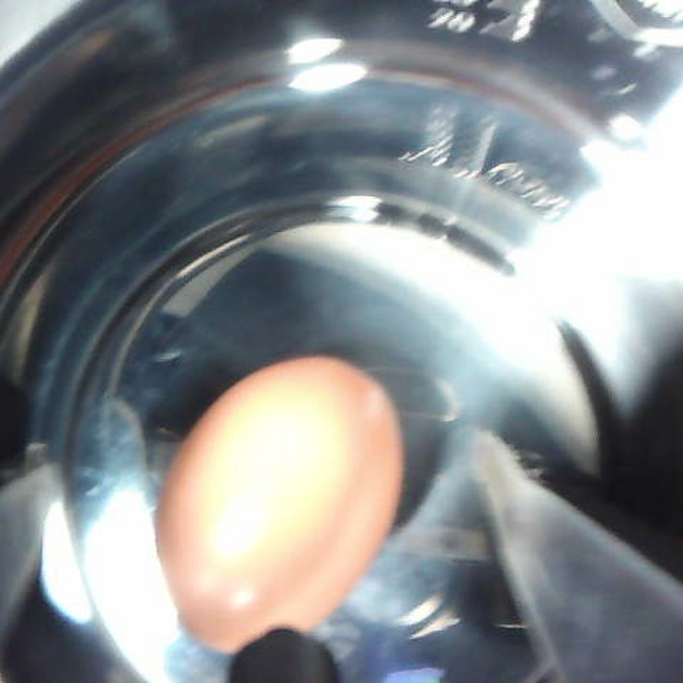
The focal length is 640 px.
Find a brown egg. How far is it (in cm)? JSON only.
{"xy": [282, 487], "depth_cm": 10.8}
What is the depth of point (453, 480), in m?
0.161
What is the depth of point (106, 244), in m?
0.155
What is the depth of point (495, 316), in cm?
16.3
